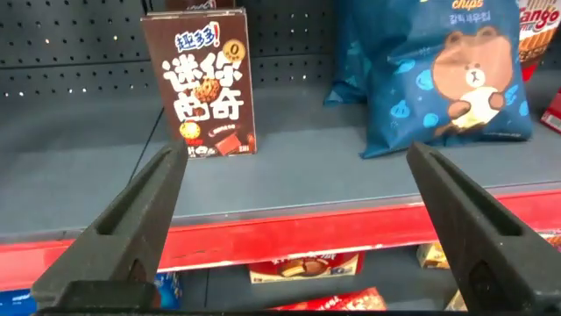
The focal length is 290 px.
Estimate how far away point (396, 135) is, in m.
0.31
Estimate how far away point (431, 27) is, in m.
0.29
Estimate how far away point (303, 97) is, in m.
0.47
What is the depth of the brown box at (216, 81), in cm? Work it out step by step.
Real size ≈ 9.4 cm
Edge pixels: (159, 86), (251, 79)
Apparent size = √((251 − 159)² + (86 − 79)²) = 92 px
Distance from the camera = focal length × real size / apparent size = 290 × 9.4 / 92 = 29.6 cm
